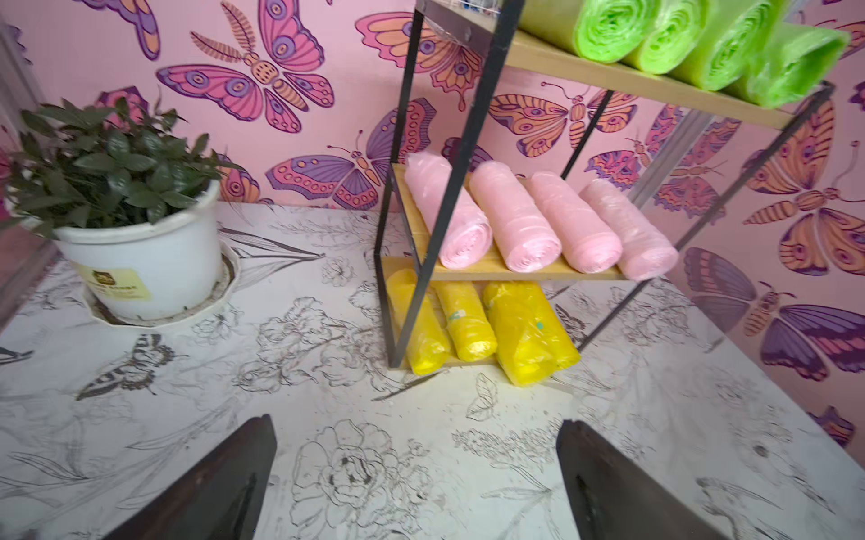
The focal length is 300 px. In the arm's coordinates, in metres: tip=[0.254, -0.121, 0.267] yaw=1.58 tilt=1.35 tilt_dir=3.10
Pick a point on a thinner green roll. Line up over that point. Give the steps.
Thinner green roll: at (740, 21)
Spot straight below the gripper: below the image
Offset right in the image ≈ 0.193 m
Offset up in the image ≈ 0.216 m
Image right, in the arm's axes = (cos(yaw), sin(yaw)) = (cos(1.58), sin(1.58)) = (-0.009, 1.000)
Image up, in the arm's axes = (-sin(yaw), cos(yaw)) = (-1.000, -0.009)
Move = offset right · image right + offset up · image up = 0.193 · (-0.009, 1.000) + 0.216 · (-1.000, -0.009) = (-0.218, 0.191) m
Goal = tip + move = (0.254, -0.121) + (-0.218, 0.191) = (0.036, 0.070) m
Distance to move = √((-0.218)² + 0.191²) = 0.290 m
Lined up to begin with (within 0.02 m)? 0.290 ≥ 0.02, so no
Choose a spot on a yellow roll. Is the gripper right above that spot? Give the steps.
Yellow roll: at (470, 329)
Spot straight below the gripper: below the image
Offset right in the image ≈ 0.115 m
Offset up in the image ≈ 0.217 m
Image right, in the arm's axes = (cos(yaw), sin(yaw)) = (cos(1.58), sin(1.58)) = (-0.009, 1.000)
Image up, in the arm's axes = (-sin(yaw), cos(yaw)) = (-1.000, -0.009)
Move = offset right · image right + offset up · image up = 0.115 · (-0.009, 1.000) + 0.217 · (-1.000, -0.009) = (-0.218, 0.113) m
Goal = tip + move = (0.254, -0.121) + (-0.218, 0.113) = (0.036, -0.008) m
Distance to move = √((-0.218)² + 0.113²) = 0.246 m
Lined up (within 0.02 m)? 0.246 ≥ 0.02, so no
